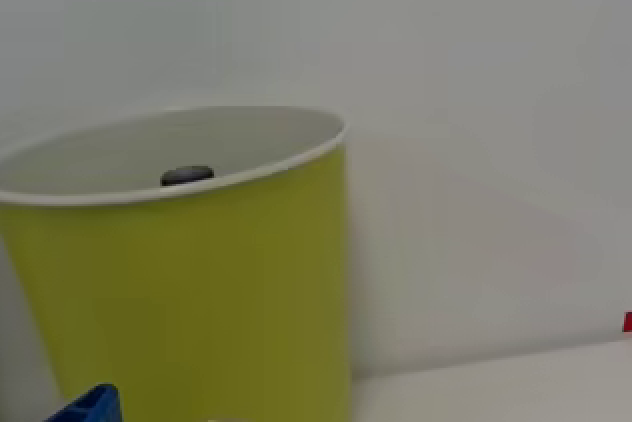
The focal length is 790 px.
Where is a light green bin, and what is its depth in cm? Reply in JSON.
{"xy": [175, 329], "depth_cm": 38.6}
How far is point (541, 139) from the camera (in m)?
0.58
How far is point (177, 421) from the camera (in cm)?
40.6
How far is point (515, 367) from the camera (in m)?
0.61
